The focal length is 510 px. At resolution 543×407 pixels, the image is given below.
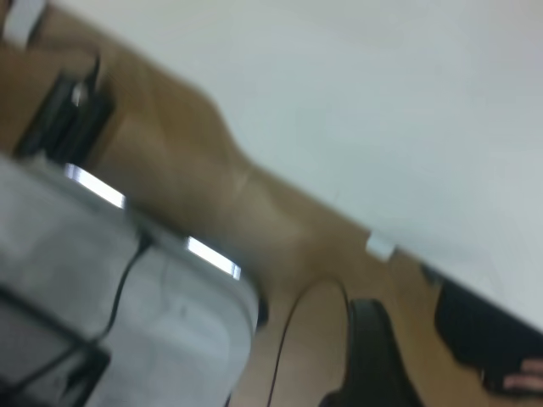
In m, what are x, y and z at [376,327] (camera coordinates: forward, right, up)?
(0.108, 0.023, -0.025)

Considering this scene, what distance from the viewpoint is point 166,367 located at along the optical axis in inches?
14.90

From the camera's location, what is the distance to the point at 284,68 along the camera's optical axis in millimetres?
354

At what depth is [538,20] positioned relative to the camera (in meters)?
0.34

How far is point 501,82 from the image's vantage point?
13.66 inches

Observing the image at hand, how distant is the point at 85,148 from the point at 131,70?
2.64 inches

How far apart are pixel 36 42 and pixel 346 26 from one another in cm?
22.6

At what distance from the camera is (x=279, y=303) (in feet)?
1.28

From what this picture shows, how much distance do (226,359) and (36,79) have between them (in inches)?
9.83

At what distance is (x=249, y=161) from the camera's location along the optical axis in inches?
14.35

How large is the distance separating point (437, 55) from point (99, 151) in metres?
0.25

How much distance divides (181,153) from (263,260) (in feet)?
0.33

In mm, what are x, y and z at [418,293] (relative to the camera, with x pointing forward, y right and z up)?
(381, 112, -63)

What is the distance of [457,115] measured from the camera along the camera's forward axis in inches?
13.74

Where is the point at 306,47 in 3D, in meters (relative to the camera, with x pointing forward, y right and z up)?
(0.353, 0.027, 0.110)

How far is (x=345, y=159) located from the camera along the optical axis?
0.35 m

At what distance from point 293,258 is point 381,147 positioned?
0.340 ft

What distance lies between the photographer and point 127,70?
38.1 centimetres
